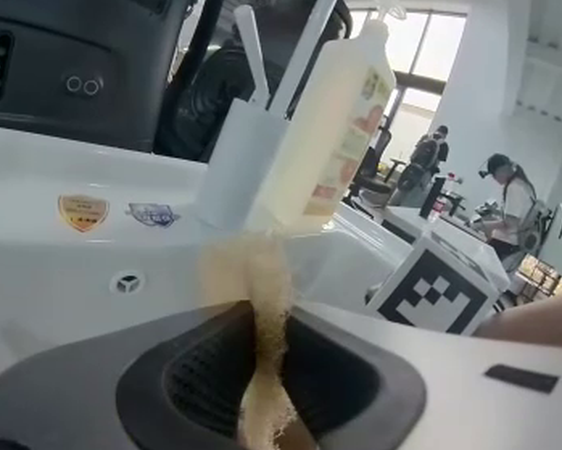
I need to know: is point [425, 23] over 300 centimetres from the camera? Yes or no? Yes.
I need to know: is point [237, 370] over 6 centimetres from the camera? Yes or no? Yes.
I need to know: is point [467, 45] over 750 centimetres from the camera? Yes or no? No.
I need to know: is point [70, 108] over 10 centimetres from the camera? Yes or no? Yes.
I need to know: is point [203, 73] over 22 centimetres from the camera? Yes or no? Yes.
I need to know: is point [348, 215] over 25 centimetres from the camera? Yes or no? Yes.
